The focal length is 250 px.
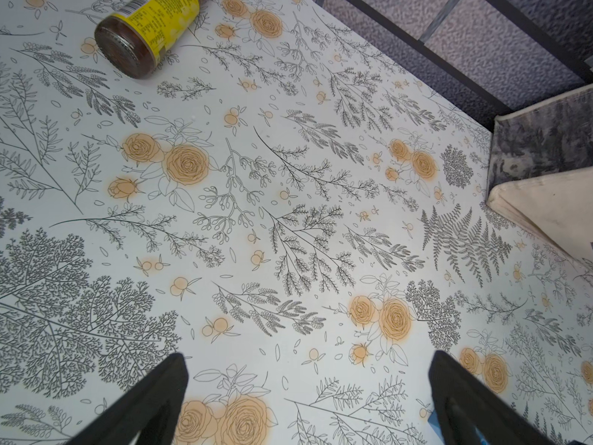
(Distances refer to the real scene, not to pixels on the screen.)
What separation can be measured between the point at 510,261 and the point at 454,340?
14.9cm

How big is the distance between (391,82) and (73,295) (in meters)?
0.41

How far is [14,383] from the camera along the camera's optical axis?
6.82 inches

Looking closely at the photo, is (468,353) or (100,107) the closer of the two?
(100,107)

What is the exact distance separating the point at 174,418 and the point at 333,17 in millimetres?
427

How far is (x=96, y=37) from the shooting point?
0.699 feet

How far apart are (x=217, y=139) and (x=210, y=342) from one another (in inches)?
6.97

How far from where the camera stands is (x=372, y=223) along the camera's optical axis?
286 millimetres

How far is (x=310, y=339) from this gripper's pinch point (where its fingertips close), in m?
0.15

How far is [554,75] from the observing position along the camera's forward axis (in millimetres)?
321

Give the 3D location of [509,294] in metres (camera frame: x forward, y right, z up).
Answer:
(0.324, 0.284, -0.089)

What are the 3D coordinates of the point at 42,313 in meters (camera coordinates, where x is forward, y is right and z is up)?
(0.186, -0.183, -0.061)

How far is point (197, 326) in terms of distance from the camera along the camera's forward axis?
212 millimetres

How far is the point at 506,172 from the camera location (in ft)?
1.17

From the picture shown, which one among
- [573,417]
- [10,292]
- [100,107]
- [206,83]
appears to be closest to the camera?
[10,292]

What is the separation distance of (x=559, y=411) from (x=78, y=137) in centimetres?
59.8

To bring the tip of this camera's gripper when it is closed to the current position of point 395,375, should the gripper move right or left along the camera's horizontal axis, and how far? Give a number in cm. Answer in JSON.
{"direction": "right", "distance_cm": 9.8}

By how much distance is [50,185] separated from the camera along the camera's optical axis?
0.672 feet

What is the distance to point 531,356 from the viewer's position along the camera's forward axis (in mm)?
310

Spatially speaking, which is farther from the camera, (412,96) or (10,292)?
(412,96)

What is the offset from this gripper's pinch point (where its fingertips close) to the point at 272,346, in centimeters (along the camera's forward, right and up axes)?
(13.0, -2.4, -5.4)

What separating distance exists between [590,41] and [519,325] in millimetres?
331

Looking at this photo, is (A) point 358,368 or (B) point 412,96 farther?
(B) point 412,96

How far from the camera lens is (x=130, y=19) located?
21.0 cm

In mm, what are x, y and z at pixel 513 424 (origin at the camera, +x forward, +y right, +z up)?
(59, 53, -46)

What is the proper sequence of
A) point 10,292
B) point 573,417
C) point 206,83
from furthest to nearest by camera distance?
1. point 573,417
2. point 206,83
3. point 10,292

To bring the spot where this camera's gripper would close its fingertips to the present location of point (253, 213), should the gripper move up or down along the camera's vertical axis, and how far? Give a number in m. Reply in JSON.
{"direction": "up", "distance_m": 0.058}
